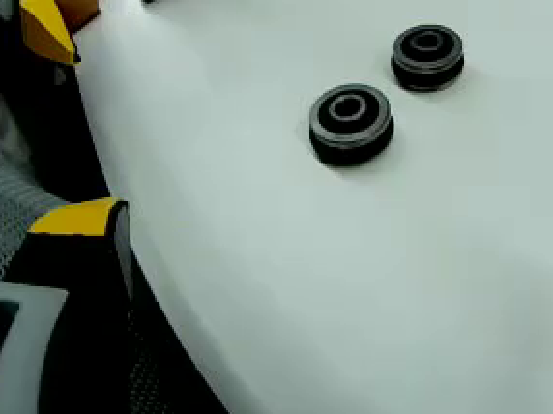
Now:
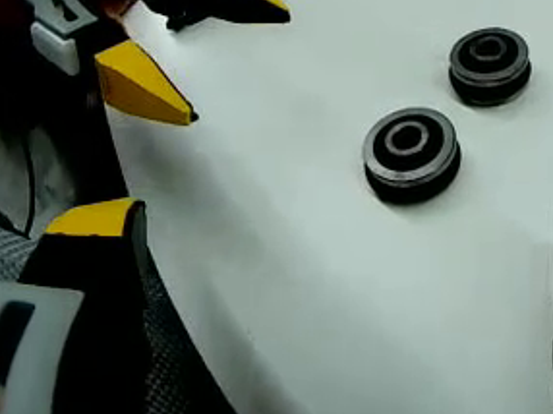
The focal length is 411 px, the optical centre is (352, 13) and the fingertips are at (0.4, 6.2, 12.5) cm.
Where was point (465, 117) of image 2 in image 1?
[400, 97]
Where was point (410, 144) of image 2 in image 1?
[350, 112]
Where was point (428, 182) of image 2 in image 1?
[362, 146]
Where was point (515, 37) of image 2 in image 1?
[452, 34]
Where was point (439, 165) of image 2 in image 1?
[373, 132]
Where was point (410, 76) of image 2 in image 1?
[356, 59]
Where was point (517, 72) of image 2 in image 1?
[450, 63]
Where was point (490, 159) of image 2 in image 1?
[423, 135]
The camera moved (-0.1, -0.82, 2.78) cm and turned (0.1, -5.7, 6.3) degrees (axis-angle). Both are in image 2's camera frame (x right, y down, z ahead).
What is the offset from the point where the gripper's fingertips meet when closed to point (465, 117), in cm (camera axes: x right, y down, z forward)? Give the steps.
Match in image 1: (400, 97)
Lens distortion: too large to triangulate
Depth by eye ≈ 19.5 cm
Right of the camera ≈ 5.6 cm
Down from the camera ≈ 5.1 cm
Offset = (right, down, depth) − fingertips = (5.6, 5.1, 19.5) − (0.4, 6.2, 12.5) = (5.2, -1.1, 7.0) cm
Between the fingers? no
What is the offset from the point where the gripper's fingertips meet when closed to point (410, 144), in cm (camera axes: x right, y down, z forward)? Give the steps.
Match in image 1: (350, 112)
Lens distortion: too large to triangulate
Depth by eye ≈ 17.0 cm
Right of the camera ≈ 2.5 cm
Down from the camera ≈ 5.6 cm
Offset = (right, down, depth) − fingertips = (2.5, 5.6, 17.0) − (0.4, 6.2, 12.5) = (2.1, -0.6, 4.5) cm
Between the fingers? no
